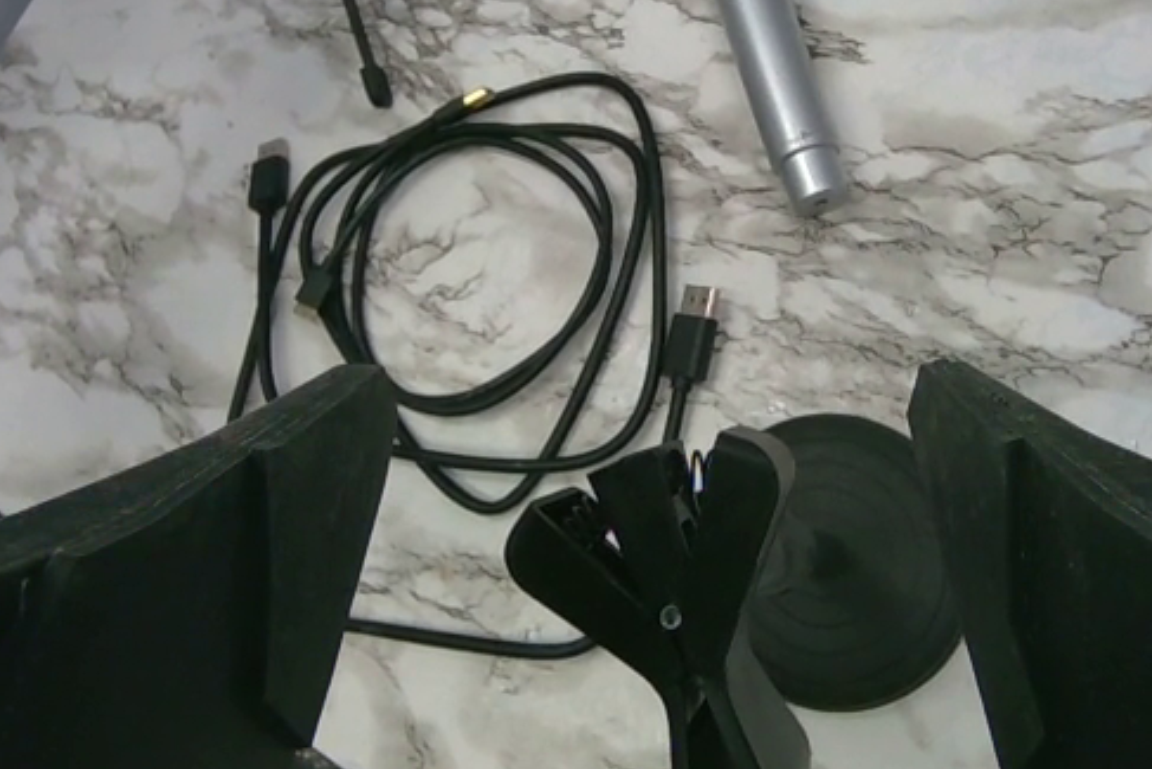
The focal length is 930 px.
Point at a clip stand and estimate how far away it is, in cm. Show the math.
Pixel: (859, 587)
Edges: (798, 421), (874, 706)
Size in pixels = √((874 - 798)² + (706 - 421)²) = 295 px
True size ≈ 10.7 cm
Depth = focal length · true size / size in pixels = 930 · 10.7 / 295 = 33.7 cm
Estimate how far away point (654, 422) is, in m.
0.40
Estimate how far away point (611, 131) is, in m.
0.44
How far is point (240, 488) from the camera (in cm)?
10.0
